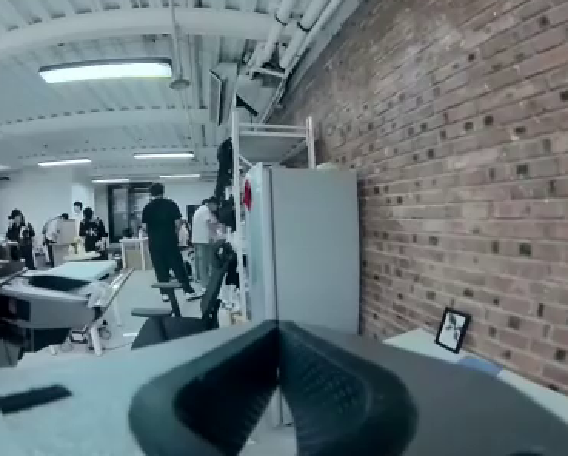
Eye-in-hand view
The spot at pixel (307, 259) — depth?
The depth of the spot at pixel (307, 259) is 1154 mm.

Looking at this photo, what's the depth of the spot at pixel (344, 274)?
The z-distance from the camera to the spot at pixel (344, 274) is 1231 mm.

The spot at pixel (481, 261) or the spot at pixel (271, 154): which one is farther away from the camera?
Of the spot at pixel (481, 261) and the spot at pixel (271, 154), the camera is farther from the spot at pixel (271, 154).

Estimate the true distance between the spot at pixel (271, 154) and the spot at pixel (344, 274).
The spot at pixel (271, 154) and the spot at pixel (344, 274) are 1409 mm apart.

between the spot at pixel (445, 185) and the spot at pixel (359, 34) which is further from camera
Between the spot at pixel (445, 185) and the spot at pixel (359, 34), the one lying at greater depth is the spot at pixel (359, 34).

